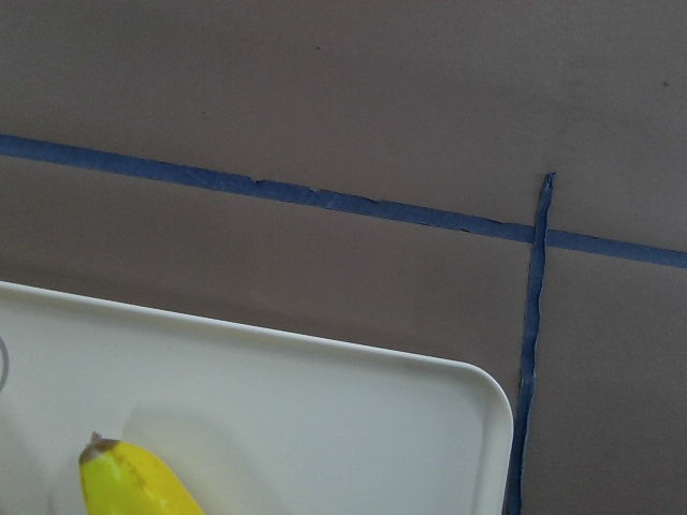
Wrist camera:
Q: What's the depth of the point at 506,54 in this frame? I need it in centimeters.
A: 29.4 cm.
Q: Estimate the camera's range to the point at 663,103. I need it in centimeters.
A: 31.4 cm.
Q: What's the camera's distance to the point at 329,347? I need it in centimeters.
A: 25.5 cm.
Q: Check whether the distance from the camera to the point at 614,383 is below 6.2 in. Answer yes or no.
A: No.
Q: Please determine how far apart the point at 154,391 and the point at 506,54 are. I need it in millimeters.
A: 269 mm.
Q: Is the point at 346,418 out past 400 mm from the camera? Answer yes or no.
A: No.
